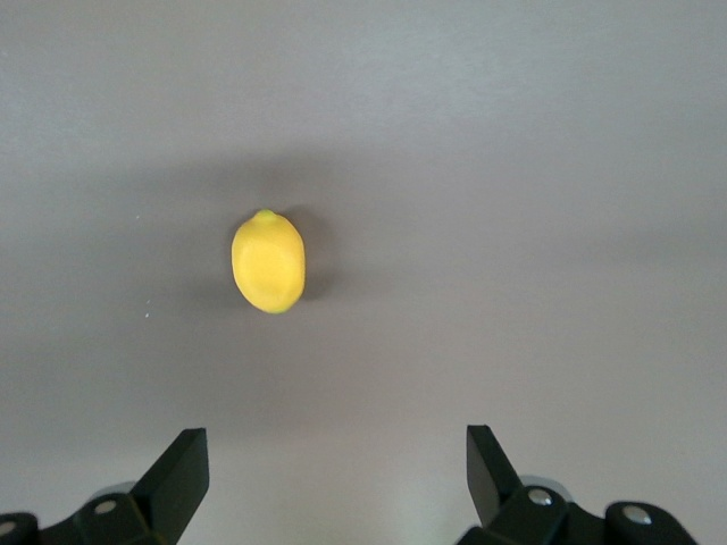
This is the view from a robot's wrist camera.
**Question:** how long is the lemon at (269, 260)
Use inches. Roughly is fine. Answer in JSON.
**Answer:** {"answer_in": 4}

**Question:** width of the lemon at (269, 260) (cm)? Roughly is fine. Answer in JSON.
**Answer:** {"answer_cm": 6}

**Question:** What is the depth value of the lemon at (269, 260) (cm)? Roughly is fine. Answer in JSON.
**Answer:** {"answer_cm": 36}

